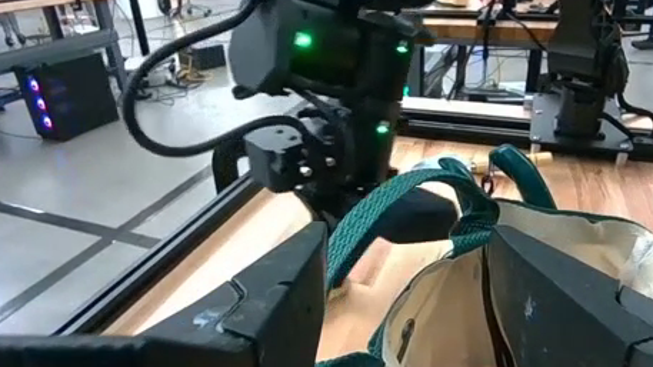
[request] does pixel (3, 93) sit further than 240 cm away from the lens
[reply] yes
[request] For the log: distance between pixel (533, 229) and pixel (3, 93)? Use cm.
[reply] 446.9 cm
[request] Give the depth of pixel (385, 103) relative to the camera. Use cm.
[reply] 31.9 cm
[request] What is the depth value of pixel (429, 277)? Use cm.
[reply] 21.7 cm
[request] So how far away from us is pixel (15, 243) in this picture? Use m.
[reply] 2.444 m
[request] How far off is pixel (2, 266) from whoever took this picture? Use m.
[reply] 2.272 m
